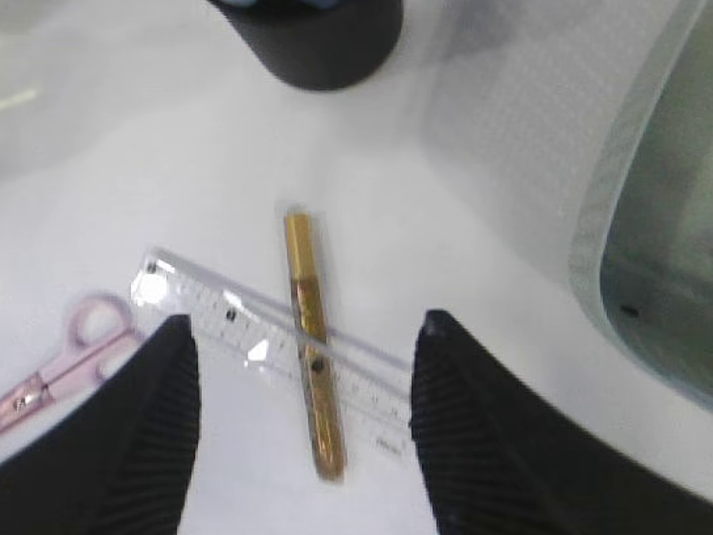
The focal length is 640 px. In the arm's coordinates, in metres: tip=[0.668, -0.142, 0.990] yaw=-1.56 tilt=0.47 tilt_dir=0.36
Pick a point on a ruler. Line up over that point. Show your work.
Ruler: pixel (236, 321)
Where the gripper would land: (364, 252)
Gap right in the image ≈ -0.063 m
Gap up in the image ≈ -0.033 m
Image right, in the arm's axes = (cos(yaw), sin(yaw)) = (cos(-1.56), sin(-1.56)) = (0.011, -1.000)
Image up, in the arm's axes = (-sin(yaw), cos(yaw)) = (1.000, 0.011)
Move = gap right × image right + gap up × image up = -0.063 × (0.011, -1.000) + (-0.033) × (1.000, 0.011) = (-0.034, 0.063) m
Goal = tip + move = (0.668, -0.142) + (-0.034, 0.063) = (0.634, -0.079) m
Distance to move = √((-0.034)² + 0.063²) = 0.072 m
Lined up to begin with (within 0.02 m)? 0.072 ≥ 0.02, so no
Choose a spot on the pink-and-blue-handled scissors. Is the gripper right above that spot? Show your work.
Pink-and-blue-handled scissors: pixel (76, 370)
Where the gripper would land: (364, 252)
Gap right in the image ≈ -0.147 m
Gap up in the image ≈ -0.059 m
Image right, in the arm's axes = (cos(yaw), sin(yaw)) = (cos(-1.56), sin(-1.56)) = (0.011, -1.000)
Image up, in the arm's axes = (-sin(yaw), cos(yaw)) = (1.000, 0.011)
Move = gap right × image right + gap up × image up = -0.147 × (0.011, -1.000) + (-0.059) × (1.000, 0.011) = (-0.061, 0.146) m
Goal = tip + move = (0.668, -0.142) + (-0.061, 0.146) = (0.607, 0.004) m
Distance to move = √((-0.061)² + 0.146²) = 0.158 m
Lined up (within 0.02 m)? 0.158 ≥ 0.02, so no
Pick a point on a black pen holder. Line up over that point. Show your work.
Black pen holder: pixel (315, 49)
Where the gripper would land: (364, 252)
Gap right in the image ≈ -0.014 m
Gap up in the image ≈ 0.085 m
Image right, in the arm's axes = (cos(yaw), sin(yaw)) = (cos(-1.56), sin(-1.56)) = (0.011, -1.000)
Image up, in the arm's axes = (-sin(yaw), cos(yaw)) = (1.000, 0.011)
Move = gap right × image right + gap up × image up = -0.014 × (0.011, -1.000) + 0.085 × (1.000, 0.011) = (0.085, 0.015) m
Goal = tip + move = (0.668, -0.142) + (0.085, 0.015) = (0.753, -0.127) m
Distance to move = √(0.085² + 0.015²) = 0.086 m
Lined up to begin with (within 0.02 m)? 0.086 ≥ 0.02, so no
